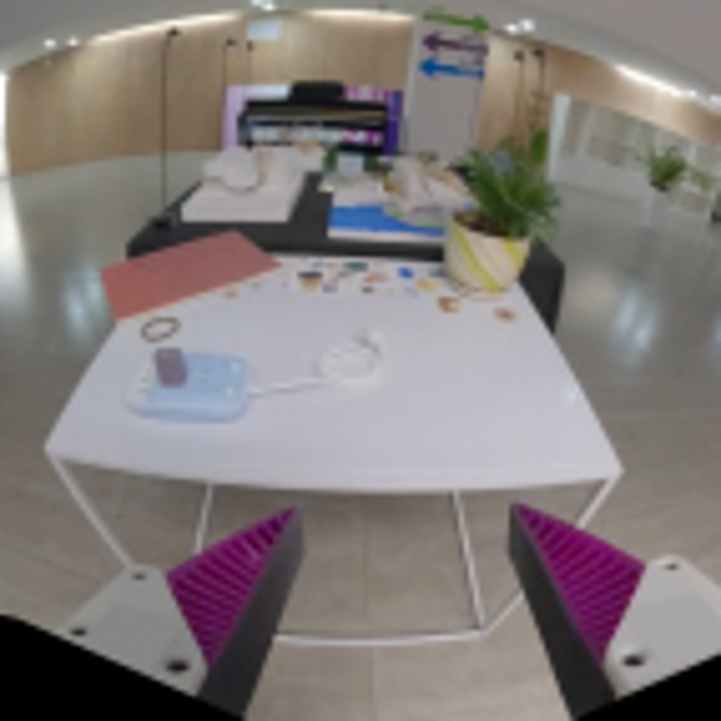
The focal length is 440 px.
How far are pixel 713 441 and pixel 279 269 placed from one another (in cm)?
214.6

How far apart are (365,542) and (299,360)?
32.60 inches

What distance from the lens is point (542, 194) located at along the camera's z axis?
733 millimetres

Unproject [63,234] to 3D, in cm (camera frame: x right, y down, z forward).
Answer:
(-272.4, -108.3, 315.4)

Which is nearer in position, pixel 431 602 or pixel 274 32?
pixel 431 602

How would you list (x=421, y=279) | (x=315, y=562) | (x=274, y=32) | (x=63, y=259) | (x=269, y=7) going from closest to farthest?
(x=421, y=279) < (x=315, y=562) < (x=63, y=259) < (x=269, y=7) < (x=274, y=32)

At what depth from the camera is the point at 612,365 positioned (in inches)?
83.77

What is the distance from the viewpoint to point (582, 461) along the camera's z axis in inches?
21.46

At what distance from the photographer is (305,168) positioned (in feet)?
5.40

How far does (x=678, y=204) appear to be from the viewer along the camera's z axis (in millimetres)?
5242

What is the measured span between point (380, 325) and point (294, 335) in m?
0.15

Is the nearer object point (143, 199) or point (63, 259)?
point (63, 259)

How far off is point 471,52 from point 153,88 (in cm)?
422.7

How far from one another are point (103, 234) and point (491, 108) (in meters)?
4.78

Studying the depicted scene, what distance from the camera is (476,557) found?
1245 mm

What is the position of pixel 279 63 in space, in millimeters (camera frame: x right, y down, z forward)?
(-1147, -3768, 4635)

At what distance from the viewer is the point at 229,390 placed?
57.6cm

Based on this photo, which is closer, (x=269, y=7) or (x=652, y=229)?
(x=269, y=7)

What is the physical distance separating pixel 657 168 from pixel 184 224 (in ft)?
16.92

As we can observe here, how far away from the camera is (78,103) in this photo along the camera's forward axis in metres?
4.48

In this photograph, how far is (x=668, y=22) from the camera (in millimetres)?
2472

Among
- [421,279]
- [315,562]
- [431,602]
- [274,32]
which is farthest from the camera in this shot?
[274,32]

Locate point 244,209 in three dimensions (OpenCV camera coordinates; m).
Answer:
(-0.354, -0.445, 1.231)
